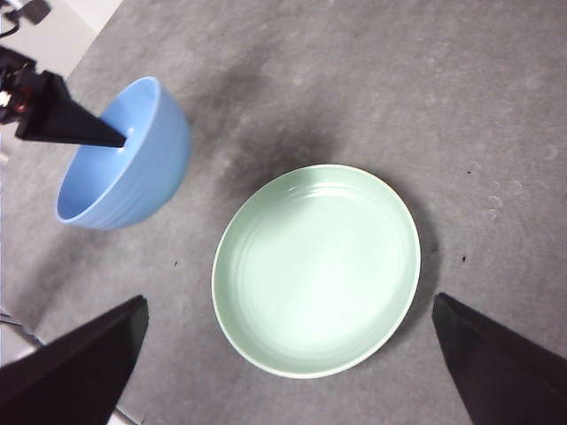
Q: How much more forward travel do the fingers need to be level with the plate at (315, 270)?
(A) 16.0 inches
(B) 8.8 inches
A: (B) 8.8 inches
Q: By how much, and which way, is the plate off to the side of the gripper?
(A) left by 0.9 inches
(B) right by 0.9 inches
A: (B) right by 0.9 inches
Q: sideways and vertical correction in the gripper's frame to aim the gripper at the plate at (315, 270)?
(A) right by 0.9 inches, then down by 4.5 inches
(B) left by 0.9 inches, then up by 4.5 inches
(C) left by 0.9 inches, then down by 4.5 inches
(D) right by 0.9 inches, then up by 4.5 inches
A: (A) right by 0.9 inches, then down by 4.5 inches
